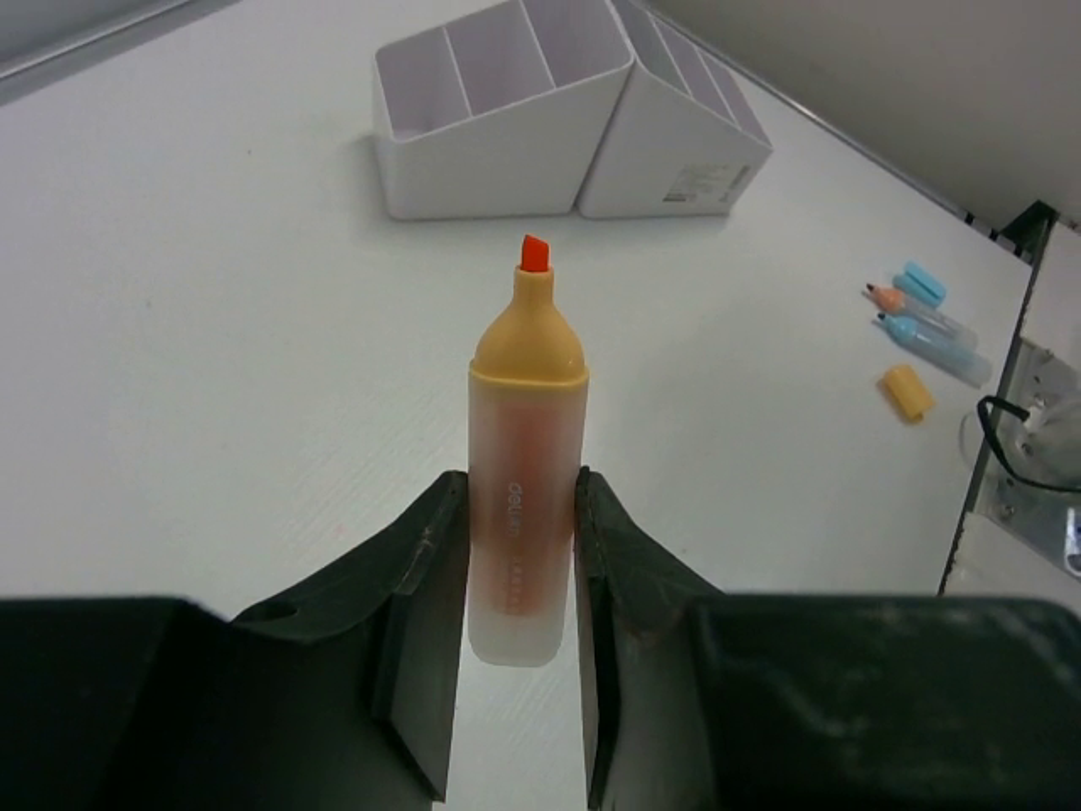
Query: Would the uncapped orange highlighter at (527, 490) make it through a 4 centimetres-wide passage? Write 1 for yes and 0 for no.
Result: 1
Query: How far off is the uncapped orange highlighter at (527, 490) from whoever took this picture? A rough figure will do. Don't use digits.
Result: Fourteen centimetres.
